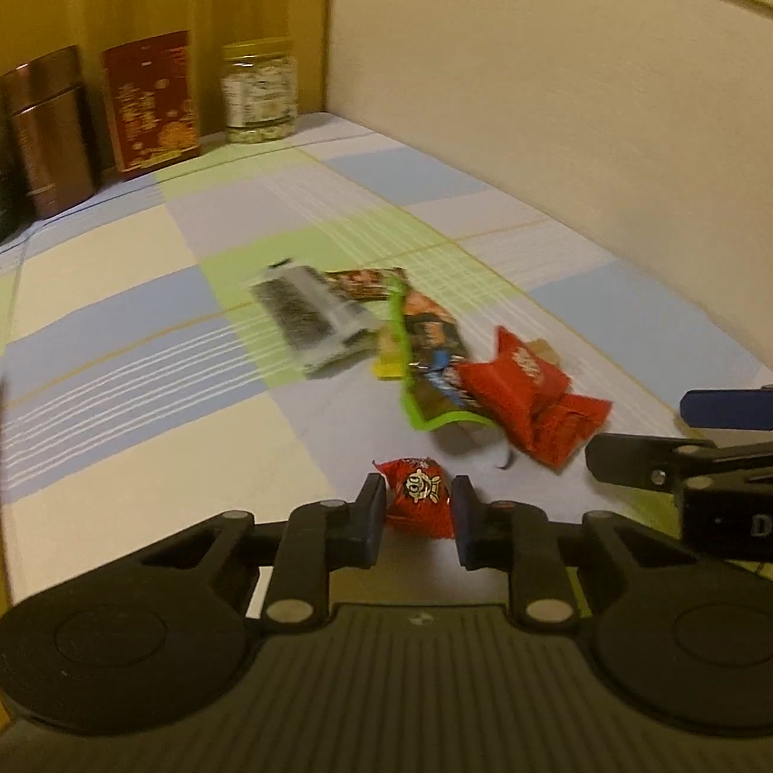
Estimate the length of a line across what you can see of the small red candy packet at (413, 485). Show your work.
Real span ≈ 2.8 cm
Opposite edges: (409, 458), (421, 537)
Apparent span = √((421 - 409)² + (537 - 458)²) = 80 px
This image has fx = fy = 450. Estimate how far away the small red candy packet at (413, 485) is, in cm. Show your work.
Depth = focal length · real span / apparent span = 450 · 2.8 / 80 = 15.8 cm
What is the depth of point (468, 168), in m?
0.447
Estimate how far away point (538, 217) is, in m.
0.380
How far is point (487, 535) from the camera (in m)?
0.099
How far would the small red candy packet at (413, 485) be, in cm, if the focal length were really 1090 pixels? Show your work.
Depth = focal length · real span / apparent span = 1090 · 2.8 / 80 = 38.1 cm
